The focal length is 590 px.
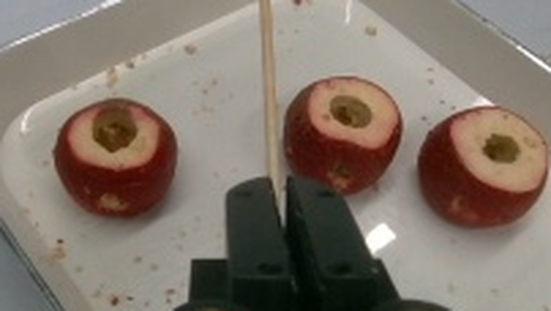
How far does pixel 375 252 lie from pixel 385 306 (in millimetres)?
80

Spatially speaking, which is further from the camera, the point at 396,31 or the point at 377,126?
the point at 396,31

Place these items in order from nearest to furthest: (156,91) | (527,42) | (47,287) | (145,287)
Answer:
(47,287)
(145,287)
(156,91)
(527,42)

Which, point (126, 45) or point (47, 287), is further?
point (126, 45)

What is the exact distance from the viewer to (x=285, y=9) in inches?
7.97

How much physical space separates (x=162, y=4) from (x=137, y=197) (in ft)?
0.23

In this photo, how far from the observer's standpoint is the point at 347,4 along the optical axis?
21.0 centimetres

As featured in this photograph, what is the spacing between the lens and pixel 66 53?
0.533 ft

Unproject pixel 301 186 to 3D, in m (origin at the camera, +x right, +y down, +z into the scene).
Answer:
(0.004, 0.005, 0.096)

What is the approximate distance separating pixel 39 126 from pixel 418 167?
10.3cm

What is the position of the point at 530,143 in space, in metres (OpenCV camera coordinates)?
(0.063, -0.003, 0.155)

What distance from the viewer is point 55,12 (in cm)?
18.9

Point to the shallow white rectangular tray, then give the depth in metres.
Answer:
(50,287), 0.123 metres

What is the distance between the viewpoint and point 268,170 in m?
0.15

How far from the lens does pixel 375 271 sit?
0.249 ft

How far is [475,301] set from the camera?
0.483 ft

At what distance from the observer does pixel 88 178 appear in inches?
5.18

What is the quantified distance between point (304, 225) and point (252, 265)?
0.041 feet

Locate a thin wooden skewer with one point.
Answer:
[265,42]
